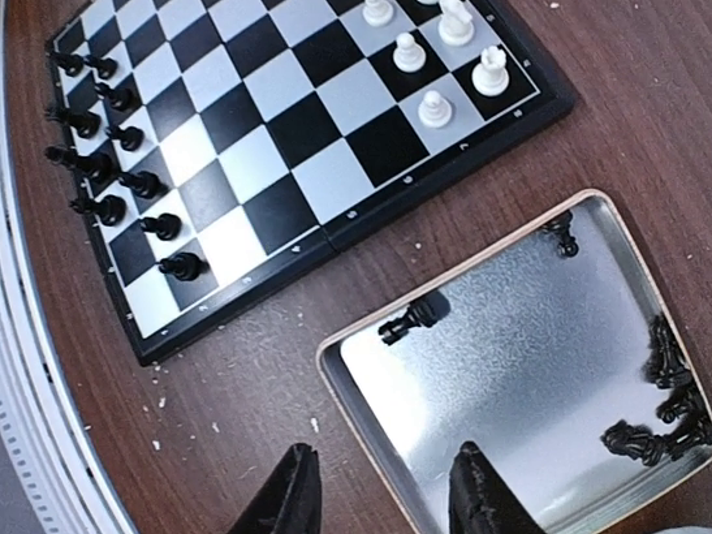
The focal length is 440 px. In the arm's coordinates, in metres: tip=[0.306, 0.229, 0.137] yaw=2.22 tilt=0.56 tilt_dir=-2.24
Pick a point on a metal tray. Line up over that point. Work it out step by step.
Metal tray: at (533, 365)
Spot straight below the gripper: (422, 365)
Gap right in the picture ≈ 0.056 m
Gap up in the picture ≈ -0.002 m
Picture right, in the arm's axes = (cos(yaw), sin(yaw)) = (cos(2.22), sin(2.22)) = (-0.605, 0.797)
Picture up, in the arm's axes = (-sin(yaw), cos(yaw)) = (-0.797, -0.605)
Move = gap right * picture right + gap up * picture up = 0.056 * (-0.605, 0.797) + (-0.002) * (-0.797, -0.605) = (-0.032, 0.046) m
Target = tip + move = (0.306, 0.229) + (-0.032, 0.046) = (0.274, 0.275) m
Length of the move = sqrt((-0.032)^2 + 0.046^2) = 0.056 m
Lined up already (within 0.02 m)? 0.056 >= 0.02, so no
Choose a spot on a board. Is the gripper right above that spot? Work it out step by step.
Board: at (287, 145)
Spot straight below the gripper: (422, 365)
Gap right in the picture ≈ -0.066 m
Gap up in the picture ≈ 0.114 m
Picture right, in the arm's axes = (cos(yaw), sin(yaw)) = (cos(2.22), sin(2.22)) = (-0.605, 0.797)
Picture up, in the arm's axes = (-sin(yaw), cos(yaw)) = (-0.797, -0.605)
Move = gap right * picture right + gap up * picture up = -0.066 * (-0.605, 0.797) + 0.114 * (-0.797, -0.605) = (-0.051, -0.122) m
Target = tip + move = (0.306, 0.229) + (-0.051, -0.122) = (0.255, 0.107) m
Length of the move = sqrt((-0.051)^2 + (-0.122)^2) = 0.132 m
Lined up (within 0.02 m)? 0.132 >= 0.02, so no
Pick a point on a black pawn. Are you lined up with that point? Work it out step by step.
Black pawn: at (165, 225)
Spot straight below the gripper: (422, 365)
Gap right in the picture ≈ -0.137 m
Gap up in the picture ≈ 0.074 m
Picture right, in the arm's axes = (cos(yaw), sin(yaw)) = (cos(2.22), sin(2.22)) = (-0.605, 0.797)
Picture up, in the arm's axes = (-sin(yaw), cos(yaw)) = (-0.797, -0.605)
Move = gap right * picture right + gap up * picture up = -0.137 * (-0.605, 0.797) + 0.074 * (-0.797, -0.605) = (0.024, -0.154) m
Target = tip + move = (0.306, 0.229) + (0.024, -0.154) = (0.330, 0.075) m
Length of the move = sqrt(0.024^2 + (-0.154)^2) = 0.156 m
Lined up (within 0.02 m)? 0.156 >= 0.02, so no
